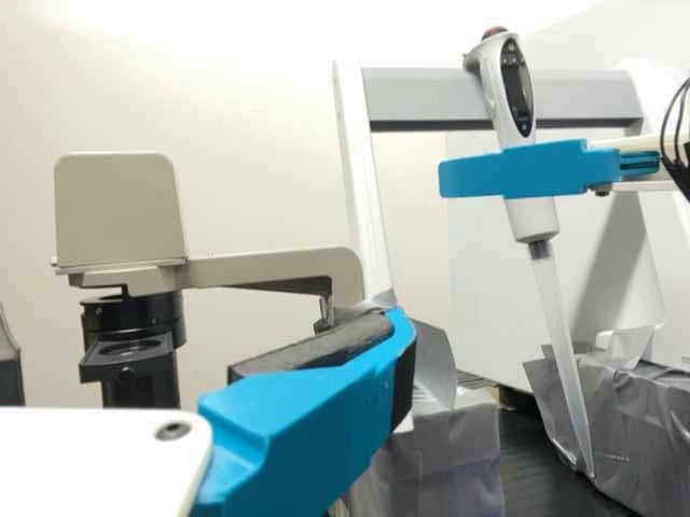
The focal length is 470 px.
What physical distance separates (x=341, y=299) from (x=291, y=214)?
715 millimetres

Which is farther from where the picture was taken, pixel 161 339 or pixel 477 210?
pixel 477 210

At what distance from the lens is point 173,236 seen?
0.290 meters

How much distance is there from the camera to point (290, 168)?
1023mm

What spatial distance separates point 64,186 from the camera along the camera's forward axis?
0.903 feet

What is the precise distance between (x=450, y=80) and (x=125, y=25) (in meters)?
0.841

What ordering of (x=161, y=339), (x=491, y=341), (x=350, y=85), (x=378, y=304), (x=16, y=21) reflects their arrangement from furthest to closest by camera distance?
1. (x=16, y=21)
2. (x=491, y=341)
3. (x=350, y=85)
4. (x=378, y=304)
5. (x=161, y=339)

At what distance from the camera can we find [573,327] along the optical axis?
54.4 cm

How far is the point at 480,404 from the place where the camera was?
1.132ft

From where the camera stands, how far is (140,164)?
28.5 centimetres

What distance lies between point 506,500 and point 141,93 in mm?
955

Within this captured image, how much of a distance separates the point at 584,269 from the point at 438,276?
1.815ft

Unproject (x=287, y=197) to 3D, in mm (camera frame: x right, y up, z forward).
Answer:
(-126, 133, 1021)

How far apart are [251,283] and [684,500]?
36.4cm

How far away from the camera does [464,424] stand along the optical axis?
0.341 m

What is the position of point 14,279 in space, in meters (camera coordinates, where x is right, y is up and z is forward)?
(-0.628, -0.039, 0.905)

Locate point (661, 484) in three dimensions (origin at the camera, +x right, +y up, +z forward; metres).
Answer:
(0.250, -0.179, 0.376)

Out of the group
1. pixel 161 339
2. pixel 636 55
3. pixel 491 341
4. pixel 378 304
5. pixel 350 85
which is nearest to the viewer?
pixel 161 339

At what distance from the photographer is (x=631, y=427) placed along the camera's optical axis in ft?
1.320

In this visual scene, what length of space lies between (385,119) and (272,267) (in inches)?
6.23

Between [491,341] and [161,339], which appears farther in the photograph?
[491,341]

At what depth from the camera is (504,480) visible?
1.547 feet

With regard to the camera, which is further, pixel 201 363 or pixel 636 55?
pixel 201 363
